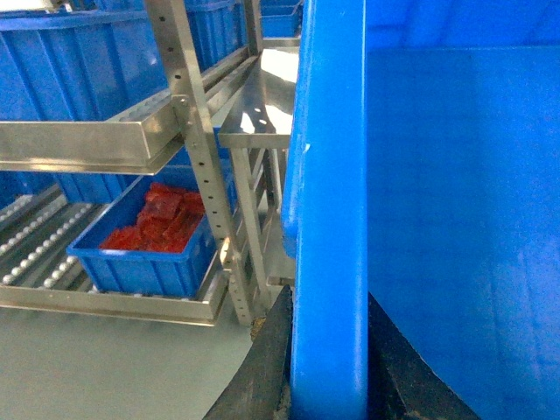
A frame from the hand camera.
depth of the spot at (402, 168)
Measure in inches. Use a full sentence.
In this image, the depth of the spot at (402, 168) is roughly 9.9 inches.
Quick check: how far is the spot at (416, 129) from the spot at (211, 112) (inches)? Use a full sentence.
A straight line from the spot at (416, 129) to the spot at (211, 112) would be 25.2 inches long.
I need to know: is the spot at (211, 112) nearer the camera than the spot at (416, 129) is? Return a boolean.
False
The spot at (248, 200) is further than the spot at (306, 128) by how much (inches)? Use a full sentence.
Measured from the camera, the spot at (248, 200) sits behind the spot at (306, 128) by 34.3 inches.
